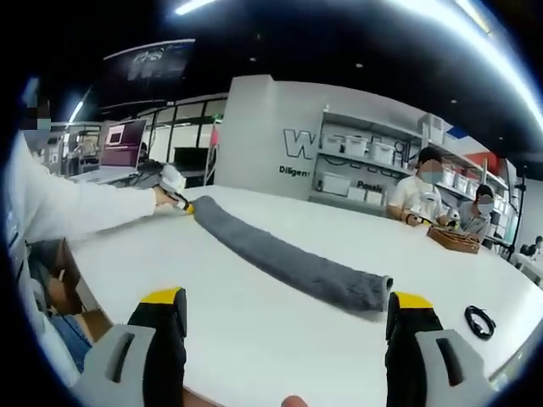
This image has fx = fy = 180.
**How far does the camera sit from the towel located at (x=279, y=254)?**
roughly 0.38 m

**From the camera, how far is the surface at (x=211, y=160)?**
roughly 2.79 m

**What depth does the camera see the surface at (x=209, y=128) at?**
roughly 3.48 m

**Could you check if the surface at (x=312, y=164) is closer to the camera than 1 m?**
no

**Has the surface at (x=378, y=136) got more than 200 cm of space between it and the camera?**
yes

